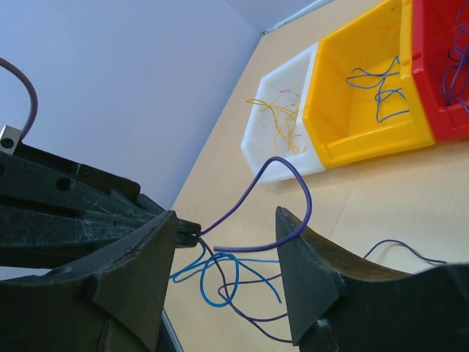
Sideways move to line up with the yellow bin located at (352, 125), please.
Just about 158 mm right.
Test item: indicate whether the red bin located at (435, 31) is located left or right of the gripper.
The answer is right.
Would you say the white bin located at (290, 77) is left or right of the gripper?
It's right for the white bin located at (290, 77).
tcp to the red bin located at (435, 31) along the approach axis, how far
Looks like 204 mm.
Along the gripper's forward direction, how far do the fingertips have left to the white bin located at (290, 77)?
Around 329 mm forward.
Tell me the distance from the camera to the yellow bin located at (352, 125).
Depth: 375 mm.
